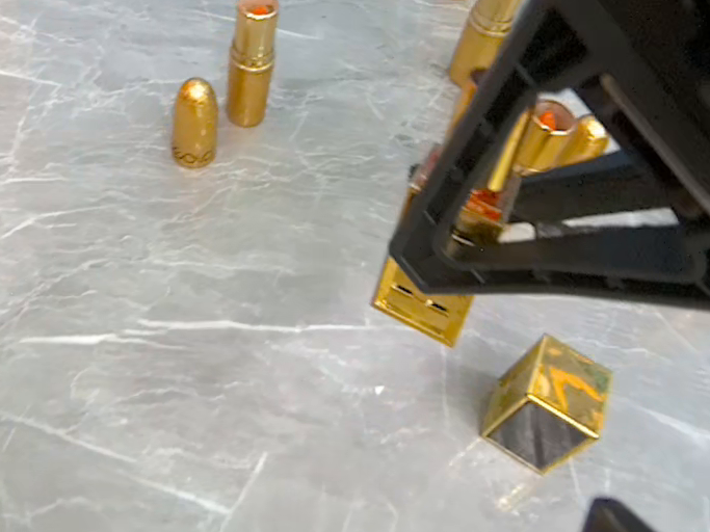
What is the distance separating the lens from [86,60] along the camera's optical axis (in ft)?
0.984

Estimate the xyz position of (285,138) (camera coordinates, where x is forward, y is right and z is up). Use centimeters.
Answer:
(30.4, -3.2, 5.3)

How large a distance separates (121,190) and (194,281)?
49 mm

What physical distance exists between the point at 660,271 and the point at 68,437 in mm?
176

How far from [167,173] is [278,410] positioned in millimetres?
101

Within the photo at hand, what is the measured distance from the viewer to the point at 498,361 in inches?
10.86

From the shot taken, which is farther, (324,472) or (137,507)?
(324,472)

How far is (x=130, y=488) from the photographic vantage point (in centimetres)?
22.2

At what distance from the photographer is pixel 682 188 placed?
134 mm

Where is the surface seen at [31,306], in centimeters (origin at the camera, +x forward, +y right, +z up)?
(24.0, -11.6, -1.3)

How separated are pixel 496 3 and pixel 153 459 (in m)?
0.222

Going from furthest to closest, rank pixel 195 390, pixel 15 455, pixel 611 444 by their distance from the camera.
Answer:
pixel 611 444
pixel 195 390
pixel 15 455

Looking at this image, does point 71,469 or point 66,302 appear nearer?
point 71,469

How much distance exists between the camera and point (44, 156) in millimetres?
270

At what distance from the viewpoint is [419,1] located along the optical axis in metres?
0.371

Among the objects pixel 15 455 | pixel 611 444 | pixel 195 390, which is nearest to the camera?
pixel 15 455

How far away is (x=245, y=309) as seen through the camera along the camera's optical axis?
261mm

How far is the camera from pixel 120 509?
21.9 cm

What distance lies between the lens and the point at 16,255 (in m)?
0.247

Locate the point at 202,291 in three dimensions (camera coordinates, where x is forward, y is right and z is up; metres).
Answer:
(0.259, -0.058, -0.008)

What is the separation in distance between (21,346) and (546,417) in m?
0.172

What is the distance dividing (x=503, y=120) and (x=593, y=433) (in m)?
0.122
